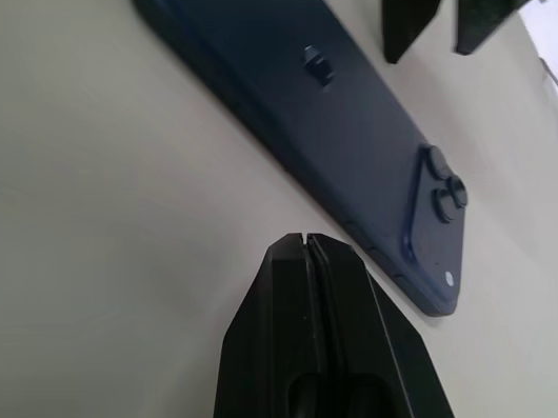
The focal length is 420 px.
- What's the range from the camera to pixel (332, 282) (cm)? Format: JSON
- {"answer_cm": 7.0}
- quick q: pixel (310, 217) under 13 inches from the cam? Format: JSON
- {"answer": true}
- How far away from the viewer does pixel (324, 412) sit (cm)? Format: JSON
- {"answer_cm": 6.0}
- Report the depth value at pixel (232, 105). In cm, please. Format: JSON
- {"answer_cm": 12.1}
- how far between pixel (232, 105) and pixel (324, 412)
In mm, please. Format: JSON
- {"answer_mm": 87}
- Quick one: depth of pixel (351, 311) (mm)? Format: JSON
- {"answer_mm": 65}
